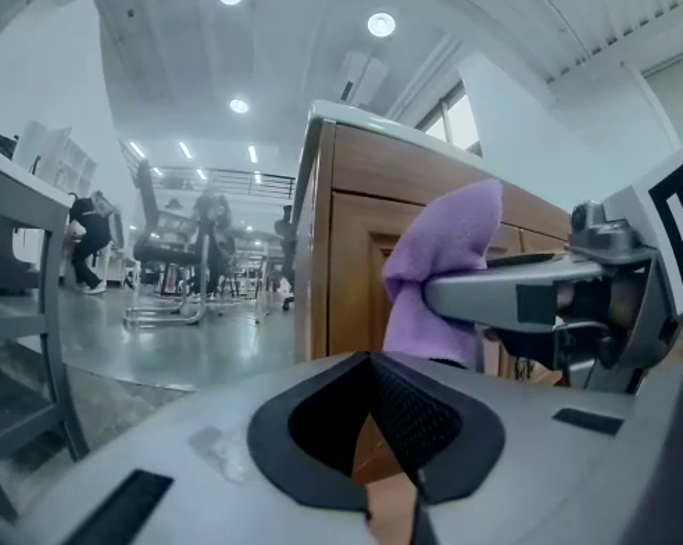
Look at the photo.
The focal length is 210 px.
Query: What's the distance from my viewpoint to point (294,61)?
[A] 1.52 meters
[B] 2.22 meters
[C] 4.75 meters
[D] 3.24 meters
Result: [D]
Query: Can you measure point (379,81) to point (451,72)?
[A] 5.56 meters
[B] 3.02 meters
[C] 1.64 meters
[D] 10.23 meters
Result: [C]
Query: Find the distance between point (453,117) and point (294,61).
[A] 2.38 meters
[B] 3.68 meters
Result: [B]
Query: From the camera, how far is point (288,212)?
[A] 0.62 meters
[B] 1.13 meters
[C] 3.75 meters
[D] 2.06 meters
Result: [D]
